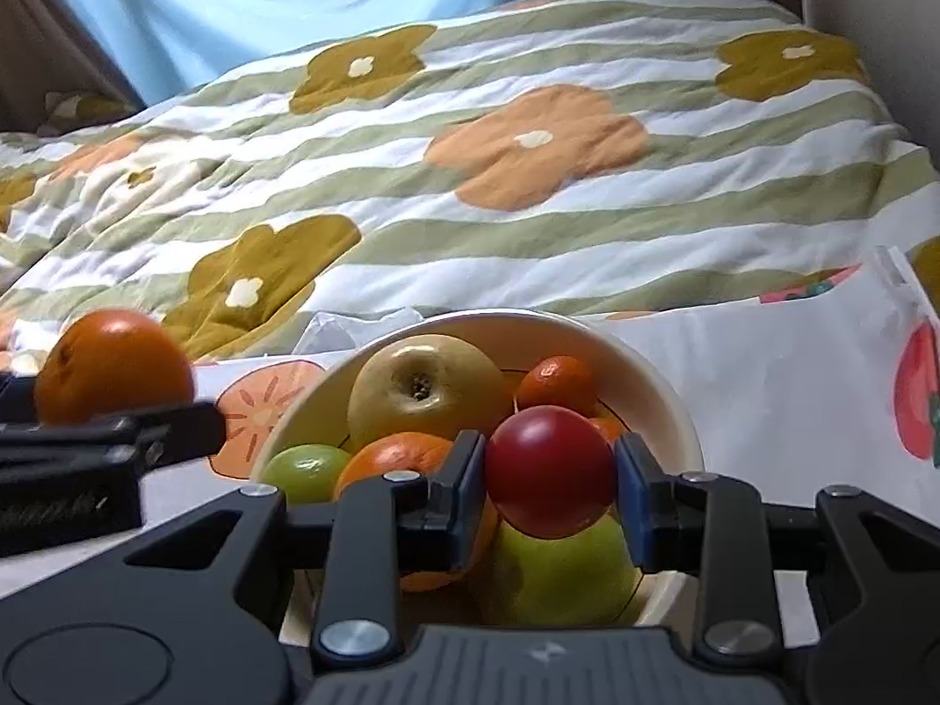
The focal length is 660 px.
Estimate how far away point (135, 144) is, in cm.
106.3
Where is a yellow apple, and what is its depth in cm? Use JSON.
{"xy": [427, 390], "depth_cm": 26.2}
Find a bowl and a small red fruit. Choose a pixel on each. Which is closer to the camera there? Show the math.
Bowl: pixel (664, 408), depth: about 27.2 cm
Small red fruit: pixel (550, 471), depth: about 12.8 cm
Comparison: 12.8 < 27.2
Closer to the camera: small red fruit
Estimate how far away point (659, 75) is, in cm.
91.7
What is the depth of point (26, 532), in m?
0.096
